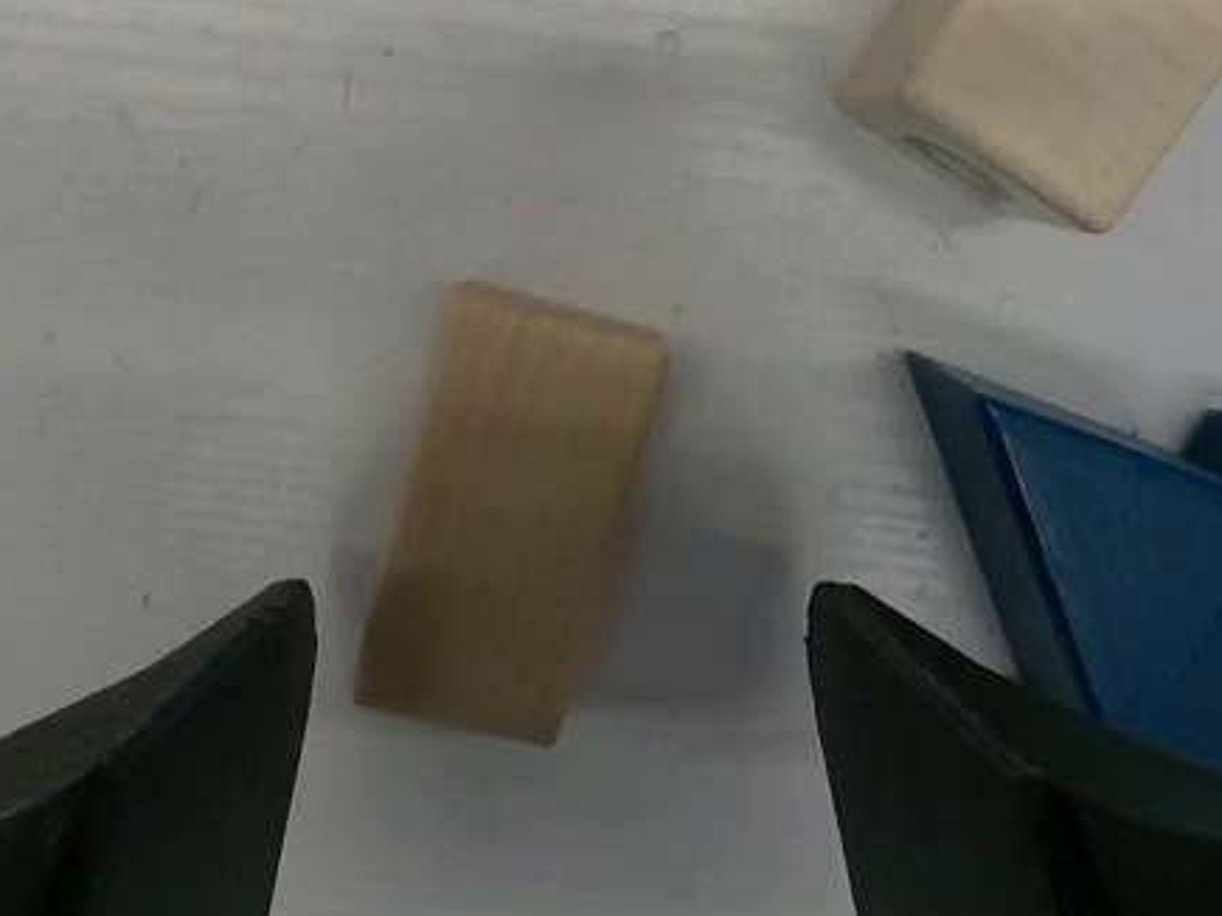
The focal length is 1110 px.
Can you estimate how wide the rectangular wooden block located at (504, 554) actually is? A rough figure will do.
around 3 centimeters
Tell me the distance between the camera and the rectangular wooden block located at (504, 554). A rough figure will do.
around 14 centimeters
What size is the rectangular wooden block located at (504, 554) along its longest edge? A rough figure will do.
around 6 centimeters
